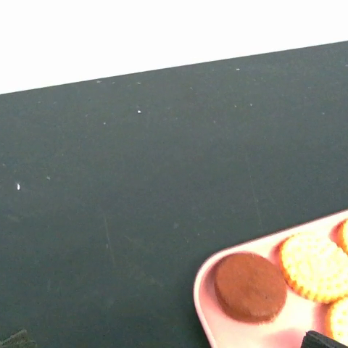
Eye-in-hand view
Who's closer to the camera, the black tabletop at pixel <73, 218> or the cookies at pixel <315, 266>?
The cookies
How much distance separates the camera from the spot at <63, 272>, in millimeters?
228 millimeters
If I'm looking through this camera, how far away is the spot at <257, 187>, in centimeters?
29.3 centimeters
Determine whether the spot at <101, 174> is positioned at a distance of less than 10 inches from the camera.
No
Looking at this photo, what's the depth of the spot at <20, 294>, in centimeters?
21.5 centimeters
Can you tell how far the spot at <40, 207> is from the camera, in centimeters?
27.5 centimeters
